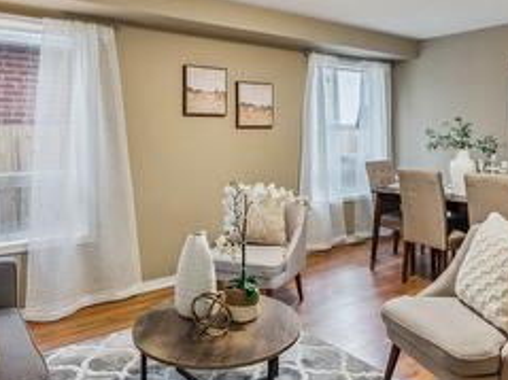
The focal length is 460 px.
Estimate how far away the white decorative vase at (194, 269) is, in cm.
201.4
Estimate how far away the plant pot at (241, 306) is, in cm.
198.4
